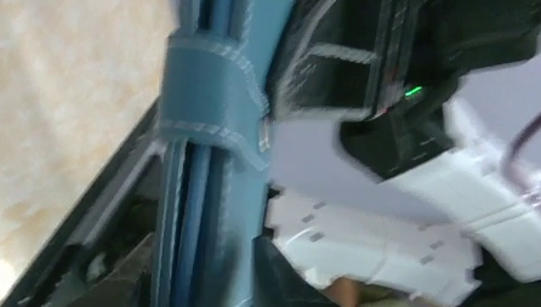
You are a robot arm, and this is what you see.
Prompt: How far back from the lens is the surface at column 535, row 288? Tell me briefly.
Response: Approximately 45.7 centimetres.

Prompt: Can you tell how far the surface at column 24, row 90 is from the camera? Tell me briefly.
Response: Around 38.0 centimetres.

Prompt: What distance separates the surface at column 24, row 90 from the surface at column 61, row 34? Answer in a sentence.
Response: The distance is about 7.1 centimetres.

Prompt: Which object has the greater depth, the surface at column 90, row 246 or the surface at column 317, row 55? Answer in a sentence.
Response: It's the surface at column 90, row 246.

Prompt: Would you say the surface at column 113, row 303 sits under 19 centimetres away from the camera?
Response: Yes

